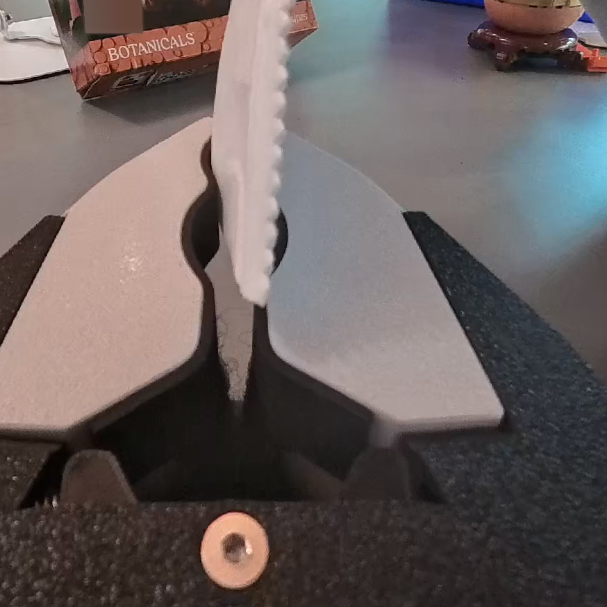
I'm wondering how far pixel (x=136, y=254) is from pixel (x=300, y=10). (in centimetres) 38.4 cm
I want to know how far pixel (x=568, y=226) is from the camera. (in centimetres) 29.6 cm
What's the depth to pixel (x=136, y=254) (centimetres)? 8.6 cm
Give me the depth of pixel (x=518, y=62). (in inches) 18.5 in
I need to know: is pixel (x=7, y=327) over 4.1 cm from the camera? Yes
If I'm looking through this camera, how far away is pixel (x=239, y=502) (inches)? 7.3 in
